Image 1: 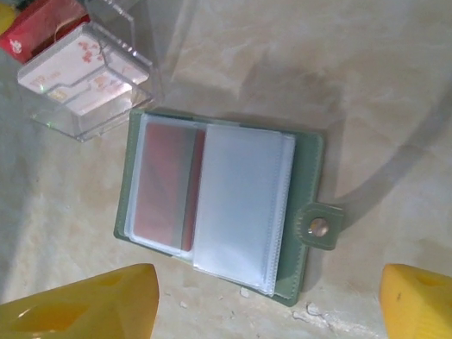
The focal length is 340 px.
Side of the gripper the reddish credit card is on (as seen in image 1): left
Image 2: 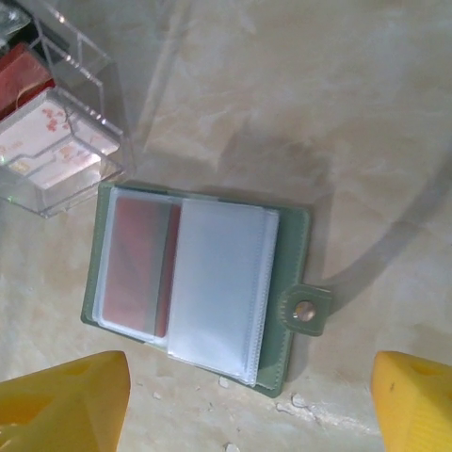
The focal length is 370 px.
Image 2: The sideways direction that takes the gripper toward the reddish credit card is left.
